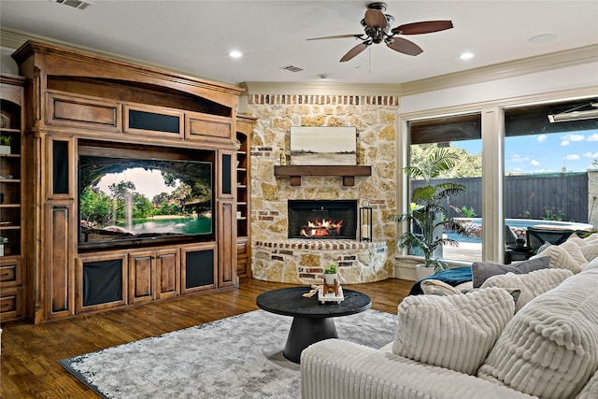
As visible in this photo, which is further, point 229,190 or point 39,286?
point 229,190

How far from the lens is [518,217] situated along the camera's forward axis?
5.45 meters

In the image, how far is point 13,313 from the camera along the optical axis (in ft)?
13.7

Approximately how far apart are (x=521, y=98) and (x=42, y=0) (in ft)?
16.6

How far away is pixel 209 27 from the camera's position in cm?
423

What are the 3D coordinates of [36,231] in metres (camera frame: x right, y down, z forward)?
(-2.44, 0.30, 4.11)

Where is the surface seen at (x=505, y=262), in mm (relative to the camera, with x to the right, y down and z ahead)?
(2572, 778, 5488)

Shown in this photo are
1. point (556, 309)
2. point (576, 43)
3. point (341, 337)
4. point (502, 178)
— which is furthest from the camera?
point (502, 178)

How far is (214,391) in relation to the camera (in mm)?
2652

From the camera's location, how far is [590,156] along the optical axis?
4.95 m

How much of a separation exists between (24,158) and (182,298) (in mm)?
2181

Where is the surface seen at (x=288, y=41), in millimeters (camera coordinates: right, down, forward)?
(-112, -1647, 4605)

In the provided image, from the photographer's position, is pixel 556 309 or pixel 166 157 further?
pixel 166 157

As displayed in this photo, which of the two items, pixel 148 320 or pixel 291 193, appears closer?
pixel 148 320

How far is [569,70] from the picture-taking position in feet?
16.2

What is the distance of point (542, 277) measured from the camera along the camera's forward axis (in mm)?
1848

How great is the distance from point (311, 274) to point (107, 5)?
153 inches

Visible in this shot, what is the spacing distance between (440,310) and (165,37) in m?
4.11

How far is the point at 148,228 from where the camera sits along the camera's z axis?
5031 millimetres

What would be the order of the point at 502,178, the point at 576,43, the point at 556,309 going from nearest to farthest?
the point at 556,309
the point at 576,43
the point at 502,178

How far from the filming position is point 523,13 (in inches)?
154

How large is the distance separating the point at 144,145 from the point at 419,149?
12.3 ft

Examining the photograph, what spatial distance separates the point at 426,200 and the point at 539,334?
490cm
